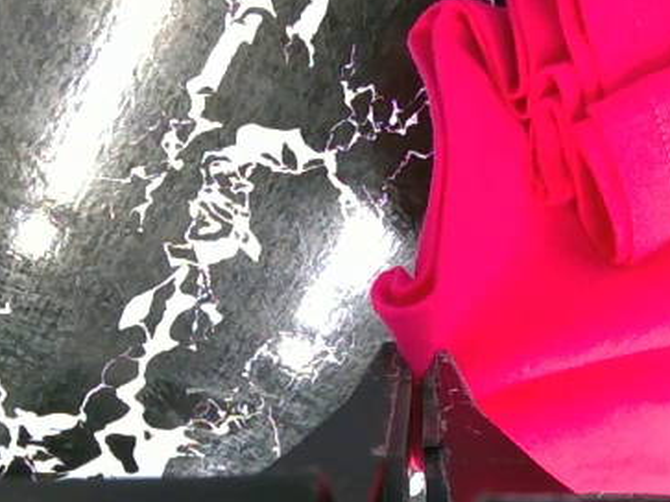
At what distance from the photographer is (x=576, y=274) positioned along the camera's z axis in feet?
0.586

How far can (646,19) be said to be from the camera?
0.163 m

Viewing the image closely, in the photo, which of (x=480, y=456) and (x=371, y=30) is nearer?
(x=480, y=456)

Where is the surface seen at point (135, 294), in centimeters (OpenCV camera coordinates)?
(-6.1, 1.4, 23.2)

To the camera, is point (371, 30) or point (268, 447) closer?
point (371, 30)

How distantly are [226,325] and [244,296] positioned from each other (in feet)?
0.040

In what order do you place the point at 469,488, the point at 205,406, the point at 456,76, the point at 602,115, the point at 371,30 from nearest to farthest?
the point at 469,488, the point at 602,115, the point at 456,76, the point at 371,30, the point at 205,406

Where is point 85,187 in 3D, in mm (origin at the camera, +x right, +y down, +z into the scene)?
(-71, -18, 219)

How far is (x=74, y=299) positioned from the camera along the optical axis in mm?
232

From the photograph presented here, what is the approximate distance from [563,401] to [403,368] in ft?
0.274

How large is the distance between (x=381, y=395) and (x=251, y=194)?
0.120m

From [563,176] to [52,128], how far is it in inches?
5.55

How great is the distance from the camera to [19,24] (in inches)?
7.97

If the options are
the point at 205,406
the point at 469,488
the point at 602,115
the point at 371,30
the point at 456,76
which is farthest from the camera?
the point at 205,406

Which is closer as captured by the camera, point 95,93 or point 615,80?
point 615,80

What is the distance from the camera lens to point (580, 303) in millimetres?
177

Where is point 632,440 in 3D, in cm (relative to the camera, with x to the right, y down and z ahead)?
(8.9, 5.7, 20.4)

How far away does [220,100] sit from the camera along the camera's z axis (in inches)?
8.25

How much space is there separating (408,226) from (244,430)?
0.092 metres

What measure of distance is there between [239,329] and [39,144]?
0.258ft

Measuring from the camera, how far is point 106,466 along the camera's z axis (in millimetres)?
256

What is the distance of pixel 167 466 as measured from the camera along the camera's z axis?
0.841ft

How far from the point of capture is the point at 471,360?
16.8cm
